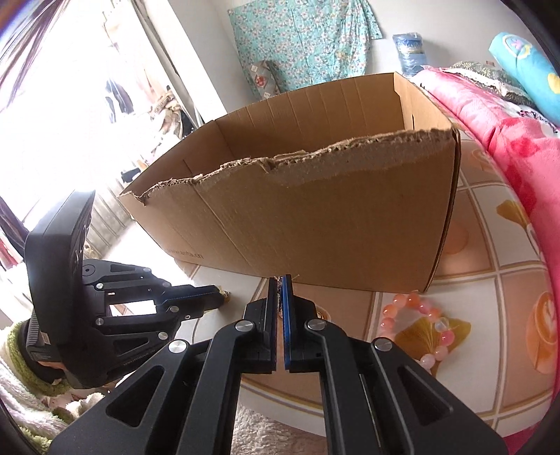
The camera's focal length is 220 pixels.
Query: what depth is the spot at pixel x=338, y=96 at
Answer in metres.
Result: Depth: 0.232 metres.
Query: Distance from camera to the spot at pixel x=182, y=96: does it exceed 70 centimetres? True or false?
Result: True.
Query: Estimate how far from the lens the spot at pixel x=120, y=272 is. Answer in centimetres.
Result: The spot at pixel x=120, y=272 sits about 15.2 centimetres away.
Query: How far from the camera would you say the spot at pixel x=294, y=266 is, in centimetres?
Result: It's roughly 15.1 centimetres from the lens.
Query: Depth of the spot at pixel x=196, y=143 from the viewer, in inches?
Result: It's about 11.8 inches away.
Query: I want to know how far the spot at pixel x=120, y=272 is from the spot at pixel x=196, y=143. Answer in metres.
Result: Around 0.228 metres.
